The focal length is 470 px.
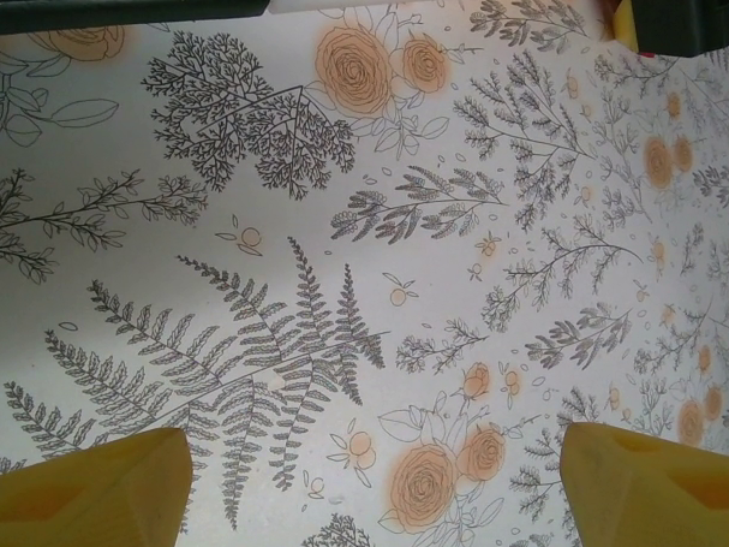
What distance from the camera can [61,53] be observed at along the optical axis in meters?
0.151

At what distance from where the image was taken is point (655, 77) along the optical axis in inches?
13.73

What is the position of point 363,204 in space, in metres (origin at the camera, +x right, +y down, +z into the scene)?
(0.000, -0.031, 0.209)

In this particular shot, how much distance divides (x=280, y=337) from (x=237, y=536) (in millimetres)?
76

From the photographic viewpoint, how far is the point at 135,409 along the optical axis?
0.159 metres

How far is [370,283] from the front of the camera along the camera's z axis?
21.0cm

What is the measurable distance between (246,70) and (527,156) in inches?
6.49

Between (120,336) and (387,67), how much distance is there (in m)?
0.162

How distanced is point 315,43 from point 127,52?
75 mm

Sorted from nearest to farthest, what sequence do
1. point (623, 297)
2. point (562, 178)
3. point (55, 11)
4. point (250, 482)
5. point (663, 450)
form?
point (663, 450) → point (55, 11) → point (250, 482) → point (562, 178) → point (623, 297)

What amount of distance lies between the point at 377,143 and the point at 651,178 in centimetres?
24.0

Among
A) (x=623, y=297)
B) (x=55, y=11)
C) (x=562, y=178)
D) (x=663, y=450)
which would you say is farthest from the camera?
(x=623, y=297)

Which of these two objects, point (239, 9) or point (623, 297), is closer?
point (239, 9)

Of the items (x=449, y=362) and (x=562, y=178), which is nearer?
(x=449, y=362)

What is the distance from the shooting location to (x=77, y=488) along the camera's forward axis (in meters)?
0.069

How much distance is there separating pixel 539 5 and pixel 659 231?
18.4 cm

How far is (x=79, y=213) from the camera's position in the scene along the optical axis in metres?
0.152

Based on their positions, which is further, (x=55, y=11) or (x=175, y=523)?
(x=55, y=11)

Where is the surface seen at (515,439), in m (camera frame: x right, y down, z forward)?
(0.083, 0.091, 0.254)

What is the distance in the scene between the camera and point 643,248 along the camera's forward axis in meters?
0.329

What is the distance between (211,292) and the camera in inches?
6.84

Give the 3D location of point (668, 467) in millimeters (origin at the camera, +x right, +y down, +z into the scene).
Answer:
(47, 30, 71)

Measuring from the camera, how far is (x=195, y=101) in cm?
17.3
